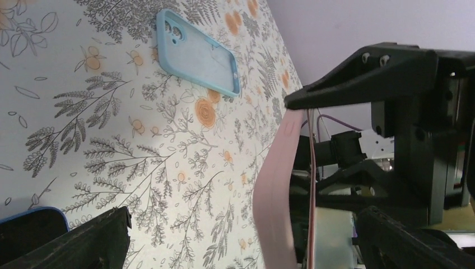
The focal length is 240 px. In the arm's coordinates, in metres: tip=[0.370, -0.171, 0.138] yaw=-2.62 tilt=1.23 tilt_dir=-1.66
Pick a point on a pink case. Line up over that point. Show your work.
Pink case: at (271, 212)
Going straight down, the gripper lands at: (243, 221)
Offset right in the picture ≈ -0.003 m
Offset up in the picture ≈ 0.001 m
Picture right, in the arm's axes = (cos(yaw), sin(yaw)) = (cos(-2.62), sin(-2.62)) = (-0.867, -0.498)
Picture up, in the arm's axes = (-sin(yaw), cos(yaw)) = (0.498, -0.867)
Move = offset right × picture right + offset up × picture up = -0.003 × (-0.867, -0.498) + 0.001 × (0.498, -0.867) = (0.003, 0.001) m
Goal = tip + move = (0.370, -0.171) + (0.003, 0.001) = (0.373, -0.170) m
Distance to move = √(0.003² + 0.001²) = 0.003 m
Lined up already (within 0.02 m)? 0.003 < 0.02, so yes
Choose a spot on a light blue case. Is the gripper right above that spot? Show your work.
Light blue case: at (195, 58)
Going straight down, the gripper lands at: (243, 221)
Offset right in the picture ≈ 0.084 m (measured parallel to the ground, though from here the point appears left of the landing spot)
Offset up in the picture ≈ 0.211 m
Picture right, in the arm's axes = (cos(yaw), sin(yaw)) = (cos(-2.62), sin(-2.62)) = (-0.867, -0.498)
Picture up, in the arm's axes = (-sin(yaw), cos(yaw)) = (0.498, -0.867)
Move = offset right × picture right + offset up × picture up = 0.084 × (-0.867, -0.498) + 0.211 × (0.498, -0.867) = (0.032, -0.225) m
Goal = tip + move = (0.370, -0.171) + (0.032, -0.225) = (0.402, -0.396) m
Distance to move = √(0.032² + (-0.225)²) = 0.227 m
Lined up (within 0.02 m)? 0.227 ≥ 0.02, so no
